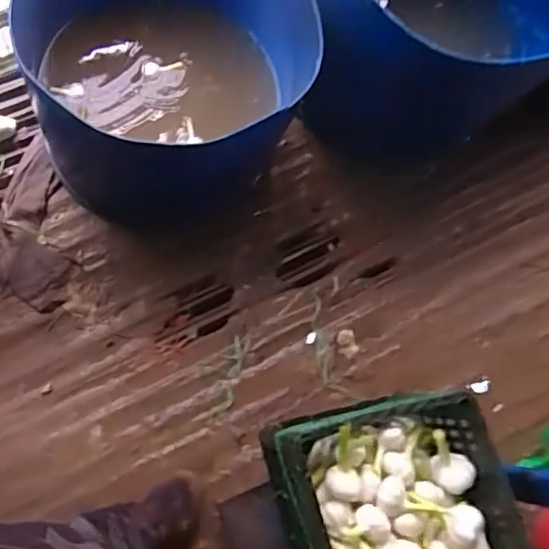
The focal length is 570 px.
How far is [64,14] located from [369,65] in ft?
2.359

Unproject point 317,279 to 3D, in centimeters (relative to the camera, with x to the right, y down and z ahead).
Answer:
(8.0, 0.3, 130.4)

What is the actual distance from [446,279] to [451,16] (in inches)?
23.63

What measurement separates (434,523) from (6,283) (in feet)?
2.848

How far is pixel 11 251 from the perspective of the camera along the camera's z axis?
1144mm

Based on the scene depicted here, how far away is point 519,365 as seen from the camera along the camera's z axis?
132.3 cm

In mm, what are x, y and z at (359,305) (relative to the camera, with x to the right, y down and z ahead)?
(165, 55, 1309)

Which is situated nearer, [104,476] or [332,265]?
[104,476]

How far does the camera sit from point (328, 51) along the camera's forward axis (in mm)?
1295

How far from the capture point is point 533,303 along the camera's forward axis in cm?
137.0

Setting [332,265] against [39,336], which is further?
[332,265]

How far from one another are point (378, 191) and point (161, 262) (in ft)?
1.762

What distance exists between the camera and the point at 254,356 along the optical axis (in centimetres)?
122.9

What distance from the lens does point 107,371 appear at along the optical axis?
115.7 cm

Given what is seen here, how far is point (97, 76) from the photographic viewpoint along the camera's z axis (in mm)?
1327

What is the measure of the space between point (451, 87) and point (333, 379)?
694 millimetres

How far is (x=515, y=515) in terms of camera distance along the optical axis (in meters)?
0.980

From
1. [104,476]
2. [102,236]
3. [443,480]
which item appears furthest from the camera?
[102,236]

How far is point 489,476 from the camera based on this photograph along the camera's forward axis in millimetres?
993

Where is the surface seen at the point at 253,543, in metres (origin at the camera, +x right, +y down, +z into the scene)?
(-0.053, 0.466, 1.098)

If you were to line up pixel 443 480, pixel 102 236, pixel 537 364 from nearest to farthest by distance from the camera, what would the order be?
pixel 443 480 < pixel 102 236 < pixel 537 364

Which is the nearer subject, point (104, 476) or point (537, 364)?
point (104, 476)

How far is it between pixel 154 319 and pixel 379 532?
22.01 inches
